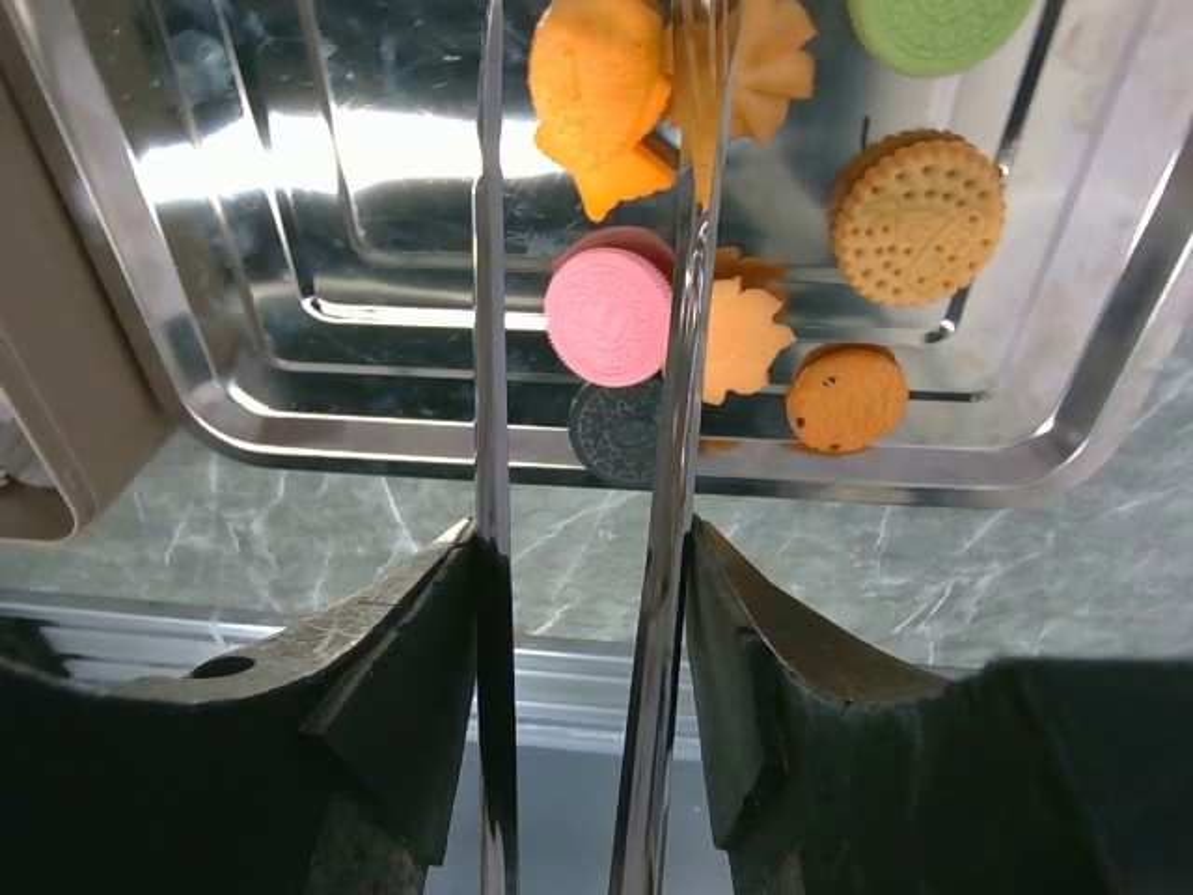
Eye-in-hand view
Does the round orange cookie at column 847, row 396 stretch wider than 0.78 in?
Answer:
Yes
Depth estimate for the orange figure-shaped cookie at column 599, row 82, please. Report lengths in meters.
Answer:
0.188 m
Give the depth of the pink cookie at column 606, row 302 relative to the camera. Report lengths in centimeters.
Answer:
23.1 cm
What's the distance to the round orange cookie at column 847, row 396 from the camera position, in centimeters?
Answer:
25.1 cm
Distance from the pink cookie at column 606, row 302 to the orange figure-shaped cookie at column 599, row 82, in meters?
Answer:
0.065 m
